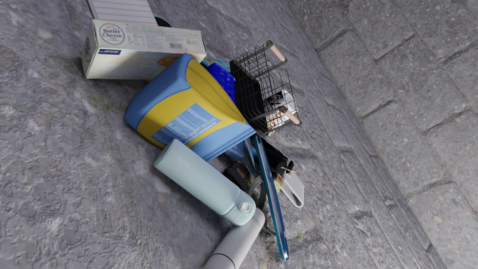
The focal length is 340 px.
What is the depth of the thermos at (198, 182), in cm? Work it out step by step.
Edges: (162, 150), (250, 219)
True size across the view ≈ 21.2 cm
Size in the image = √((250 − 162)² + (219 − 150)²) = 112 px
Depth = focal length × true size / size in the image = 340 × 21.2 / 112 = 64.4 cm
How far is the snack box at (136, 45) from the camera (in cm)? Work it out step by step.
Edges: (82, 49), (206, 51)
True size across the view ≈ 23.4 cm
Size in the image = √((206 − 82)² + (51 − 49)²) = 124 px
Depth = focal length × true size / size in the image = 340 × 23.4 / 124 = 64.2 cm
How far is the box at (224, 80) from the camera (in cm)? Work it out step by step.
Edges: (201, 61), (235, 101)
True size across the view ≈ 16.3 cm
Size in the image = √((235 − 201)² + (101 − 61)²) = 52 px
Depth = focal length × true size / size in the image = 340 × 16.3 / 52 = 106.6 cm
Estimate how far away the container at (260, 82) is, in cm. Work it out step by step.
Edges: (256, 48), (276, 132)
True size across the view ≈ 25.0 cm
Size in the image = √((276 − 256)² + (132 − 48)²) = 86 px
Depth = focal length × true size / size in the image = 340 × 25.0 / 86 = 98.8 cm
